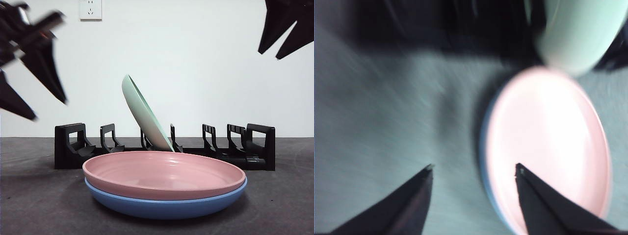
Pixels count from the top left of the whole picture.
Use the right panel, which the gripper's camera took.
Sideways adjustment for the pink plate located at (549,147)? No need to be exact.
It comes to 9 cm right.
How far must you still advance to be level with the pink plate located at (549,147)? No need to be exact.
The pink plate located at (549,147) is 15 cm ahead.
